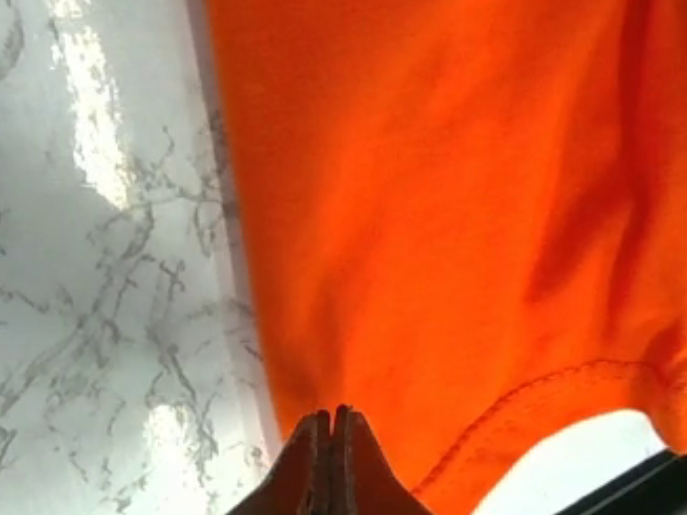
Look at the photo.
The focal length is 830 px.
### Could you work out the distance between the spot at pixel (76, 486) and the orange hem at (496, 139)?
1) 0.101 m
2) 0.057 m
1

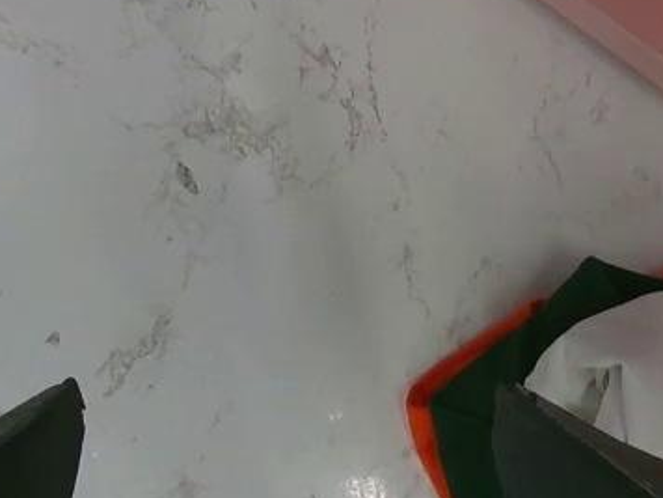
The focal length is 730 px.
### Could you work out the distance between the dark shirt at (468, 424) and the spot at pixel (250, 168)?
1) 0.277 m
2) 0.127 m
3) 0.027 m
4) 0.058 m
2

